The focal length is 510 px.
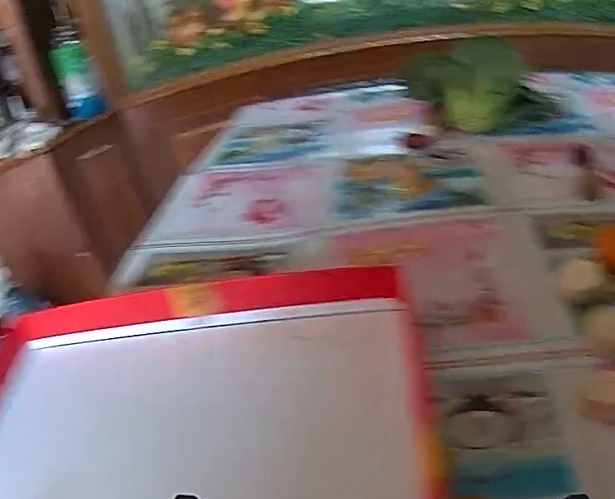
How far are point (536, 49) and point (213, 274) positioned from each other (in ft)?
3.942

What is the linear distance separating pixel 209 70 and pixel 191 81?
0.184 feet

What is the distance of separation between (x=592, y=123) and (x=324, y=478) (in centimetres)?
47.3

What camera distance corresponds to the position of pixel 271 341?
0.274 metres

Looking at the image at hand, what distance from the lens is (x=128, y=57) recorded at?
1362 millimetres

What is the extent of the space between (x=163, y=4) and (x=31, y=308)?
38.24 inches

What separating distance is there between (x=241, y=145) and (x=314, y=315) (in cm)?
34.1

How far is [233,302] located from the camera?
28.7cm

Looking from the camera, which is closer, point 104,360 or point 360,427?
point 360,427

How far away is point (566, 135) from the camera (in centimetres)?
45.3

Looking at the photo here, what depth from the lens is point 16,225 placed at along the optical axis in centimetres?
142.3

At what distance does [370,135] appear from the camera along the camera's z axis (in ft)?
1.746

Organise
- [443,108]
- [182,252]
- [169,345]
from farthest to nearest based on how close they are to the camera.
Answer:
[443,108], [182,252], [169,345]

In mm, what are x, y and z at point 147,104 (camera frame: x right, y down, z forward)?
(-460, -431, 1369)

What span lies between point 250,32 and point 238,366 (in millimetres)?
1239

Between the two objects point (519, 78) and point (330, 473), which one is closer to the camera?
point (330, 473)

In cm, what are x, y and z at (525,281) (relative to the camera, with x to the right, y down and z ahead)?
(12.8, 1.5, 27.8)

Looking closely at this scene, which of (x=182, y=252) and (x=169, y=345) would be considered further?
(x=182, y=252)

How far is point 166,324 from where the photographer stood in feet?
0.972

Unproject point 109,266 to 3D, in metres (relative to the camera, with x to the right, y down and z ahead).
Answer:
(-0.622, 0.027, 1.511)

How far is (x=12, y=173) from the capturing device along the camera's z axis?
131.1 centimetres

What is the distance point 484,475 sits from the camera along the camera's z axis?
18.0cm

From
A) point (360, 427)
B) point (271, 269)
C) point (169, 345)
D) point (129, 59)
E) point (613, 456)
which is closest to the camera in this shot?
point (613, 456)
